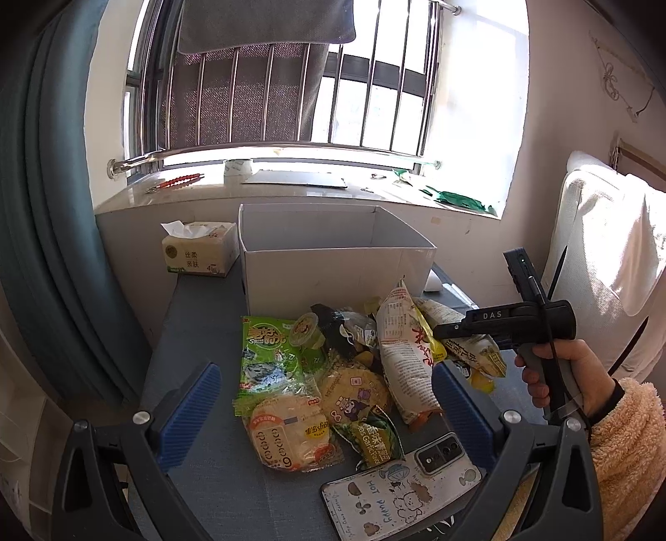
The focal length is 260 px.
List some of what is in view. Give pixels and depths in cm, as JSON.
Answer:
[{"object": "green packet", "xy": [267, 354], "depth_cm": 28.4}, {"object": "phone", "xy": [400, 487], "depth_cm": 18.4}, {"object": "round rice cracker pack", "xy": [291, 433], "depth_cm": 20.5}, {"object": "blue tabletop", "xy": [200, 333], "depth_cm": 33.7}, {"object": "white box", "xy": [333, 266], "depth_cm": 34.0}]

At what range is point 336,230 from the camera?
53.2cm

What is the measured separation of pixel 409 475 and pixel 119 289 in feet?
2.45

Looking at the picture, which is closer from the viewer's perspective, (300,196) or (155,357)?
(155,357)

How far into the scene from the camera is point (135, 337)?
0.59 meters

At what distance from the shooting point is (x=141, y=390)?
602 millimetres

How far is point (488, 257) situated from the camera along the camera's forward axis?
0.75 meters

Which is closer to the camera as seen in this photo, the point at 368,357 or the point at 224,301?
the point at 368,357

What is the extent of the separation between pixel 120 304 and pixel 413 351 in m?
0.70

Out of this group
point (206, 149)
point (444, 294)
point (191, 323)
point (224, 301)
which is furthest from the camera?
point (206, 149)

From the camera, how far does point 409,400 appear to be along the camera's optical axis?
219 millimetres

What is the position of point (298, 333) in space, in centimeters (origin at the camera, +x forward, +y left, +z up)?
(31.1, 3.6, -5.5)

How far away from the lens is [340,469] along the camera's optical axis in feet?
0.68

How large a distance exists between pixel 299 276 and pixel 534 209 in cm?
88.3

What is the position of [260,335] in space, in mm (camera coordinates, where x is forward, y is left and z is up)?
(305, 83, -58)

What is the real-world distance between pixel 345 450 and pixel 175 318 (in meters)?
0.31

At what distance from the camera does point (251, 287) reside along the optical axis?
12.85 inches

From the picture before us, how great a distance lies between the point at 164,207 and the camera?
471 millimetres
